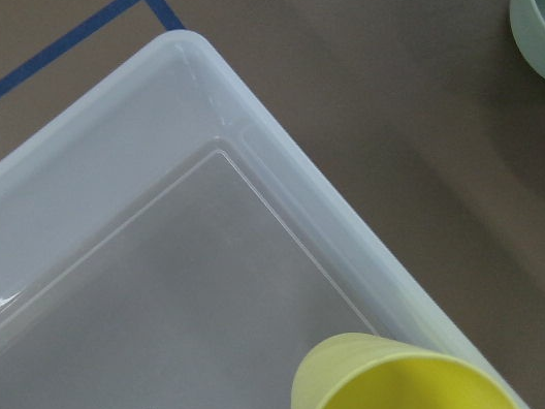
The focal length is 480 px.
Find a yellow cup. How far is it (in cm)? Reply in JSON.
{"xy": [434, 396], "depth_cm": 21.1}
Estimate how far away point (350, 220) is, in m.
0.178
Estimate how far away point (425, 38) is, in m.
0.279
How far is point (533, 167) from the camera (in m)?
0.264
